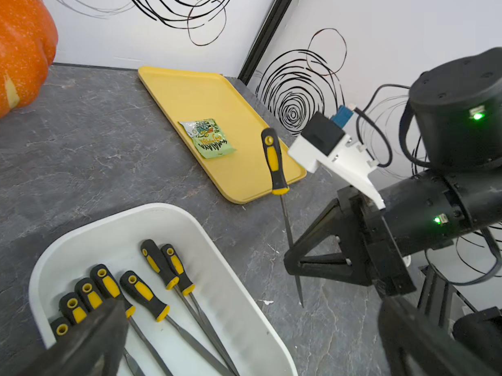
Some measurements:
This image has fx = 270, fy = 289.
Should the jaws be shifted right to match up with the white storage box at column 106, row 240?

no

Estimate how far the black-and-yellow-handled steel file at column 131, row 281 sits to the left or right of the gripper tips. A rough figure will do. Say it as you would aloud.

left by thirteen centimetres

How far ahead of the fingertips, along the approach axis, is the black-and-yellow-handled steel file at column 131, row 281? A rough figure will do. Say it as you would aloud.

fourteen centimetres

